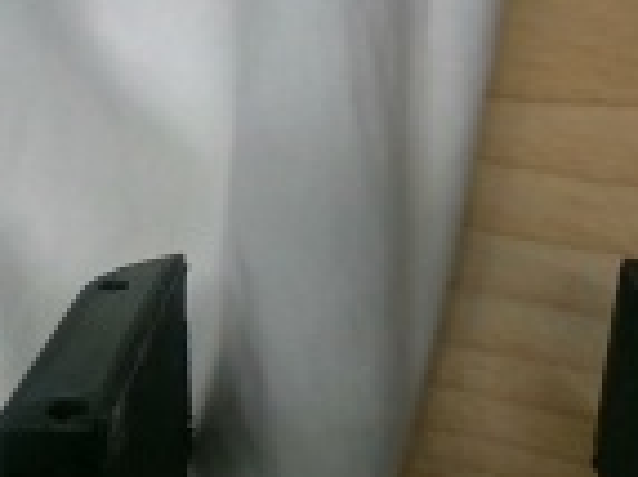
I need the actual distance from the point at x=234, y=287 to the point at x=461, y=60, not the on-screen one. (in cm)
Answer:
about 5.1 centimetres
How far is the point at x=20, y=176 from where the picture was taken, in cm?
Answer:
about 15.3 centimetres
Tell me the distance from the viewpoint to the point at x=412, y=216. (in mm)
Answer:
about 138 millimetres
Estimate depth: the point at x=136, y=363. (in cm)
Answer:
about 8.1 centimetres
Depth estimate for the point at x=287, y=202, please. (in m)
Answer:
about 0.125 metres
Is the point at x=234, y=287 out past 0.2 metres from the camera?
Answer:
no
